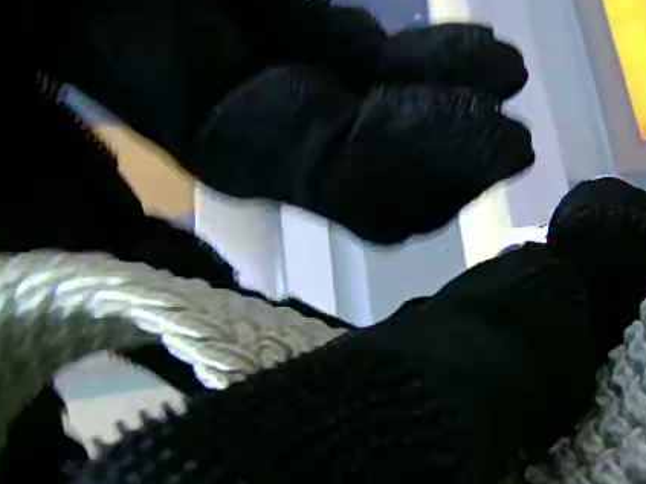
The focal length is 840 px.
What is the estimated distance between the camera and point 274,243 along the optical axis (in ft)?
1.64

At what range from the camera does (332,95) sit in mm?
131

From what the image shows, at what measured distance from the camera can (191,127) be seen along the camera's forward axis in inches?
5.41

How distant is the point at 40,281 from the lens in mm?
105

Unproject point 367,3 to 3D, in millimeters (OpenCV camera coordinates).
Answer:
(32, -156, 570)

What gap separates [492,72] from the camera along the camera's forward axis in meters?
0.14

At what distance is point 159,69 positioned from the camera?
137 millimetres

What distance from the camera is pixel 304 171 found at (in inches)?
5.14

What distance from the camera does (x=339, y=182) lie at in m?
0.13

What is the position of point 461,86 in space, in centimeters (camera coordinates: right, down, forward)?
(2.3, -2.5, 13.6)

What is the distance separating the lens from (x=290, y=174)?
132mm

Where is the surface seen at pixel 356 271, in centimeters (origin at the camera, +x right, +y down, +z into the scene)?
(2.1, 1.7, 48.2)
